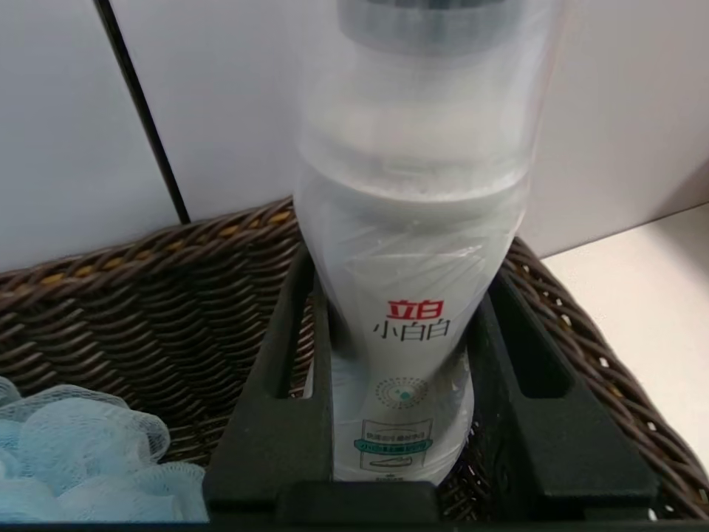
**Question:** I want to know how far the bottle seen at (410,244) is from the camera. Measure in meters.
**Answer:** Estimated at 0.079 m.

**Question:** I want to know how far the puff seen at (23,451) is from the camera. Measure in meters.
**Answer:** Estimated at 0.131 m.

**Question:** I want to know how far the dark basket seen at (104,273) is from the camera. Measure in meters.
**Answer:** Estimated at 0.168 m.

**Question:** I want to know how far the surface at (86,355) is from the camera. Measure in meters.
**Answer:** Estimated at 0.187 m.

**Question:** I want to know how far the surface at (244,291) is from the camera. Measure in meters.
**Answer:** Estimated at 0.199 m.

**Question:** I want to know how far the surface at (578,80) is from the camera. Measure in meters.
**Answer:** Estimated at 0.206 m.

